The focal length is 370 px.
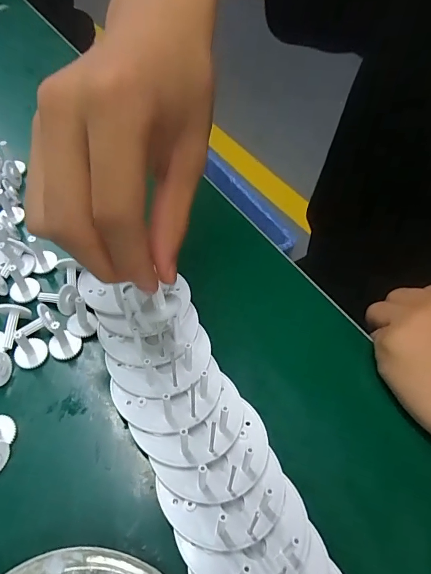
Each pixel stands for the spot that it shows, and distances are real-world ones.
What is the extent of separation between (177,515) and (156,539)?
0.046ft

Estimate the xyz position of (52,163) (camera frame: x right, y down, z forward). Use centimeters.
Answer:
(-6.1, -4.4, 13.3)

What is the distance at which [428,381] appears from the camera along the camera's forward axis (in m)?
0.204

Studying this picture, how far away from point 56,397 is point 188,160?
149mm

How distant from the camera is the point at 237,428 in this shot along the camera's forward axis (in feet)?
0.643

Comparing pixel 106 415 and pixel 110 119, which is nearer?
pixel 110 119

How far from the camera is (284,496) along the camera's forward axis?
0.179m

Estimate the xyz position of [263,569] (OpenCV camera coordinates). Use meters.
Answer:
(0.020, 0.127, 0.157)

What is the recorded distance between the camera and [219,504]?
6.69 inches

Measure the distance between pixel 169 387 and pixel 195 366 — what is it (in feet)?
0.069

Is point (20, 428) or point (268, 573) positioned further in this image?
point (20, 428)

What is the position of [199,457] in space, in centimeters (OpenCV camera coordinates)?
(-1.0, 8.8, 18.2)

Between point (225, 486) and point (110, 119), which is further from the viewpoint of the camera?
point (225, 486)

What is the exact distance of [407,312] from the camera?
9.31 inches

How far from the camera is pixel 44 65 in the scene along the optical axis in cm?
42.9

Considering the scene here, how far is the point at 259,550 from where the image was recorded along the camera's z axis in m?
0.163

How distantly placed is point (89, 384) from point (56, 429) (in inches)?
1.24

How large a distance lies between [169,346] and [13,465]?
0.107 m

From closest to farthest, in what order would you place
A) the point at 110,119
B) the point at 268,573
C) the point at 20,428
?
the point at 110,119 < the point at 268,573 < the point at 20,428

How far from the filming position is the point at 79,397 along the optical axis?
20.4 cm

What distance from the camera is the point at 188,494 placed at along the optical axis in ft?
0.565

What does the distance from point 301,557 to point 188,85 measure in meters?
0.206

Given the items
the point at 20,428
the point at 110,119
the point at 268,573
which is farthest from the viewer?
the point at 20,428
